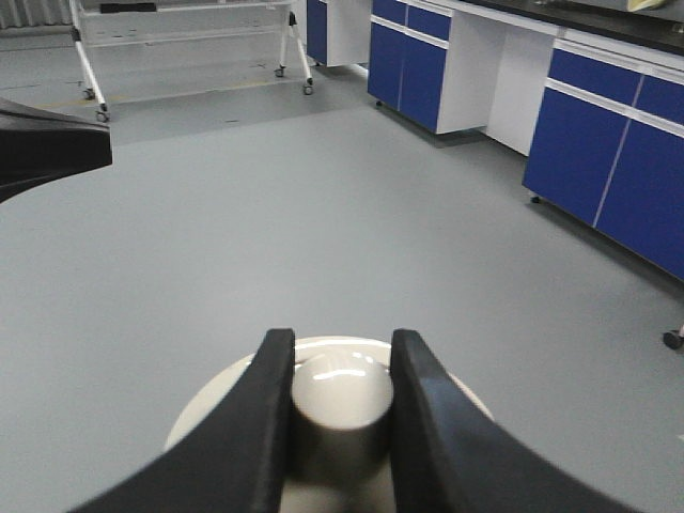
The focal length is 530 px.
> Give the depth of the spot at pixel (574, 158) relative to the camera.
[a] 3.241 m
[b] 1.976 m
[b]
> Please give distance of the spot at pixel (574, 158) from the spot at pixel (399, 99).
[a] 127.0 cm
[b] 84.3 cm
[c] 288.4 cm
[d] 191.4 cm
[a]
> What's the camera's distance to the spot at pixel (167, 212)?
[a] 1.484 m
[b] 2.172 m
[b]
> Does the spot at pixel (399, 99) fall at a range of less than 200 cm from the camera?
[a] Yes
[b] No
[b]
